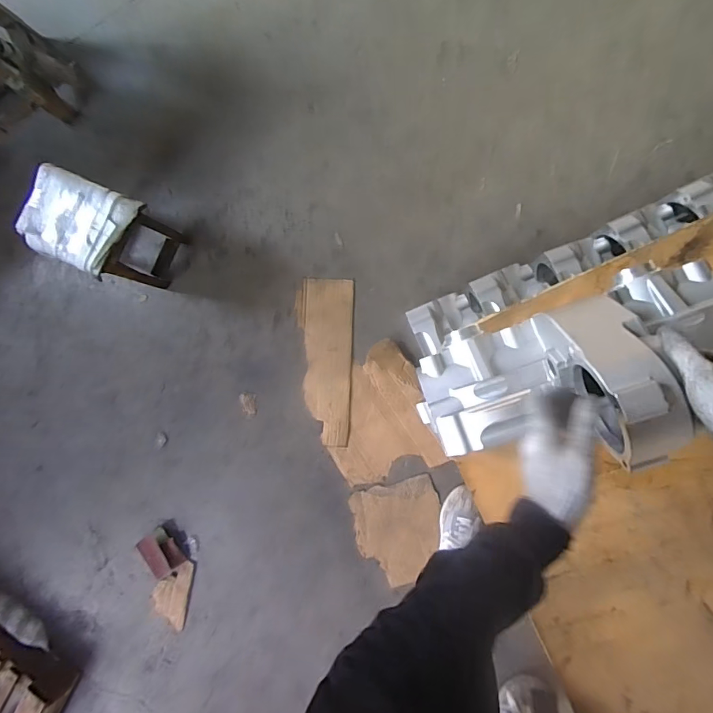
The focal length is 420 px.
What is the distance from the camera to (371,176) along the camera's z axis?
4.240 ft

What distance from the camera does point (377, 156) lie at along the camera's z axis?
128.4cm

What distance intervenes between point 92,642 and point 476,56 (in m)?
2.246

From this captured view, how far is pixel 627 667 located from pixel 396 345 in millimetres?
803

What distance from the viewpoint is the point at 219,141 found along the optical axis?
1315mm

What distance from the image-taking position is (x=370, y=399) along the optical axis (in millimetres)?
1306

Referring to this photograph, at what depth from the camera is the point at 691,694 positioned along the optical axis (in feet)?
2.387

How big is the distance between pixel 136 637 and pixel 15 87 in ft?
5.576

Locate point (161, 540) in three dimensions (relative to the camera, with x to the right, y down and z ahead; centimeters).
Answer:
(-61.2, 56.3, 141.5)

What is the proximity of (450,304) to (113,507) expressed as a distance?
4.209ft

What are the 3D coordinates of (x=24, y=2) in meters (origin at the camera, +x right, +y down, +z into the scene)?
(-1.076, -1.146, 1.234)

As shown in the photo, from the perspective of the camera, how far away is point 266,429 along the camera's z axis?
1.389 m

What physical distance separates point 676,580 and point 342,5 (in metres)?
1.692

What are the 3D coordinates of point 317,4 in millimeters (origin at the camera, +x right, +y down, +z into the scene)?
(-132, -1179, 1279)

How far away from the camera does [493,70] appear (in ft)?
3.965

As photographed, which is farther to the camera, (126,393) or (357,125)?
(126,393)

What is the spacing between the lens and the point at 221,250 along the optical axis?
1.363m

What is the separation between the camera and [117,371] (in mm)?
1416

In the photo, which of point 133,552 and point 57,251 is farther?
point 133,552

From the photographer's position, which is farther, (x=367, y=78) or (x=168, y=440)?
(x=168, y=440)

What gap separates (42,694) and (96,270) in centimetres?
130.4
